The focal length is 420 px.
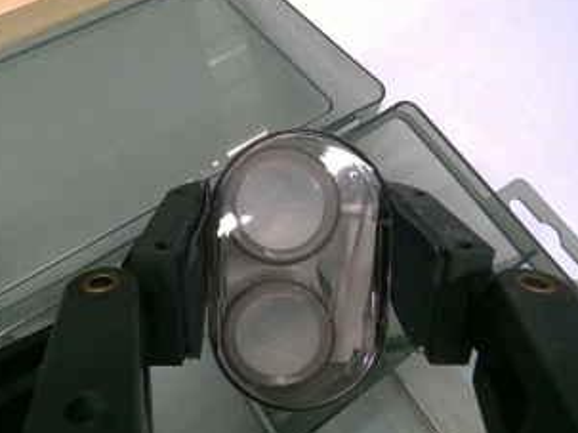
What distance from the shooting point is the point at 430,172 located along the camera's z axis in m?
0.15

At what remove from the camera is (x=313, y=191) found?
0.283 ft

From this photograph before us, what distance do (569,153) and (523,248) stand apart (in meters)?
0.09

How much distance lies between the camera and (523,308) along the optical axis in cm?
6.6

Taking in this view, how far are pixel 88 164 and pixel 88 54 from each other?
5.7 cm

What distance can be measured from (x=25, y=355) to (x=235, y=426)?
9.2 centimetres

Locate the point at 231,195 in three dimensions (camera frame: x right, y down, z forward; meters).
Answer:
(-0.012, -0.004, 0.087)

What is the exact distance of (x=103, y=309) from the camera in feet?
0.21

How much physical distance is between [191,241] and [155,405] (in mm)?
87

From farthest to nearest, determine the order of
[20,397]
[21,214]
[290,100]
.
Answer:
[290,100] → [21,214] → [20,397]

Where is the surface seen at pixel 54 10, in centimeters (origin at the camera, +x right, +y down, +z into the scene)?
(-10.9, -9.6, 18.6)

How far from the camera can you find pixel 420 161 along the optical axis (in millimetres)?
149

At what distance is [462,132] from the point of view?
0.637 ft

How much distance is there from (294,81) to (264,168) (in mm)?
101

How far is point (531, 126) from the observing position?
0.657ft

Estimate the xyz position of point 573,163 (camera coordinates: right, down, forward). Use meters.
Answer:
(0.131, -0.025, 0.196)

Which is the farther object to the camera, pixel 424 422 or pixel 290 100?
pixel 290 100

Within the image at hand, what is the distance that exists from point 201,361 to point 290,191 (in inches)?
3.41

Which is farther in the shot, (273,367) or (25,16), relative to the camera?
(25,16)

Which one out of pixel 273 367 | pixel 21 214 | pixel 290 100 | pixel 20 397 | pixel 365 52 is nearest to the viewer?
pixel 20 397

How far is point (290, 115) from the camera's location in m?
0.17

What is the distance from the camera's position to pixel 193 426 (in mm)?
137

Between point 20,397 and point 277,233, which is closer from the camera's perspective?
point 20,397
